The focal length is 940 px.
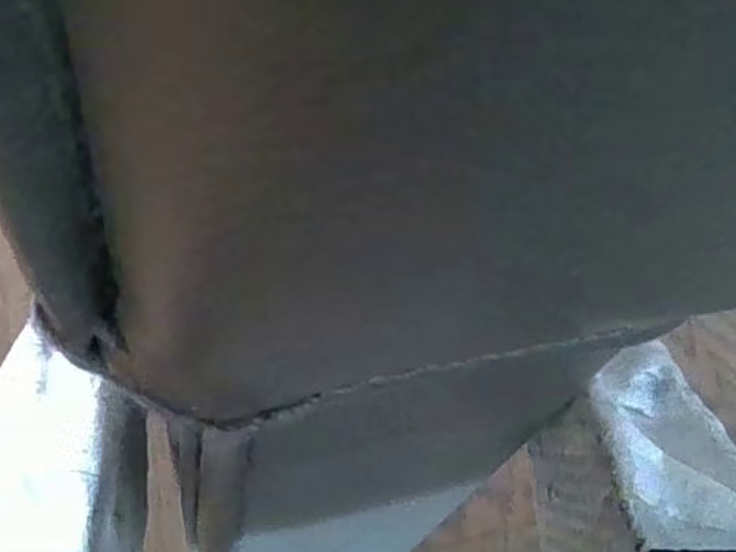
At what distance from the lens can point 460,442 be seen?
0.112 meters

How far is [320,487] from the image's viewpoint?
108mm

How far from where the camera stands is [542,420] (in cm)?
11.2

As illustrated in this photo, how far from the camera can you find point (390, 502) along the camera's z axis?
4.91 inches

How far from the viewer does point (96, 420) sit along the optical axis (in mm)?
90

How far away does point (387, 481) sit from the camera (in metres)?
0.116
